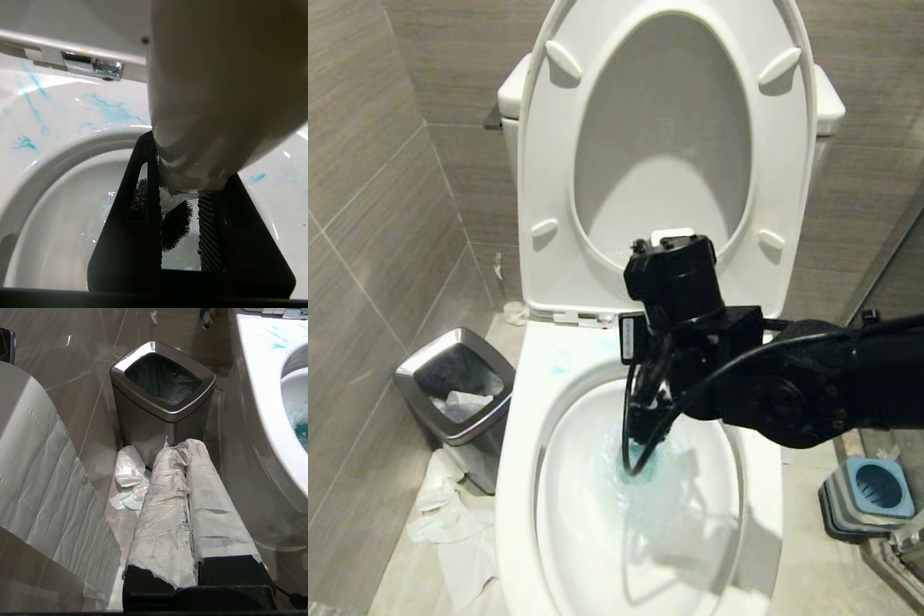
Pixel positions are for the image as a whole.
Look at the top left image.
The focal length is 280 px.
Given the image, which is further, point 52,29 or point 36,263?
point 36,263

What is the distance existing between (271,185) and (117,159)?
0.172 m

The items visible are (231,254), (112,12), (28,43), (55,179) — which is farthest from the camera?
(55,179)

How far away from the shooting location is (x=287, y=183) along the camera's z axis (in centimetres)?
27.3

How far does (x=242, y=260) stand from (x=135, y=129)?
22.2cm

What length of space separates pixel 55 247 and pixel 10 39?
9.69 inches

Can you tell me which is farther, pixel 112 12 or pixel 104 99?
pixel 104 99

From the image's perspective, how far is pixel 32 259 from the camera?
32.8cm

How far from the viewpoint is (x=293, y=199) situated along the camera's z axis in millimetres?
269

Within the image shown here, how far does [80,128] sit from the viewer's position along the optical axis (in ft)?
0.919

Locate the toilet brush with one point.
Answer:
(213, 85)

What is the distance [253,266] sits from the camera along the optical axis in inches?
2.75

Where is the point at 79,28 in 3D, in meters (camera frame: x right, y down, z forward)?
(-0.063, -0.105, 0.230)

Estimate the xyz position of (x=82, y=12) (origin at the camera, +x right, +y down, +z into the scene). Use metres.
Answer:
(-0.055, -0.109, 0.211)

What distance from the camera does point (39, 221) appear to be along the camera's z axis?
1.070 feet

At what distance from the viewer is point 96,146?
0.968 feet

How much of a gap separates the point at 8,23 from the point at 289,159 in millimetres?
296

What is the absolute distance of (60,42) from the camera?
25.3 cm
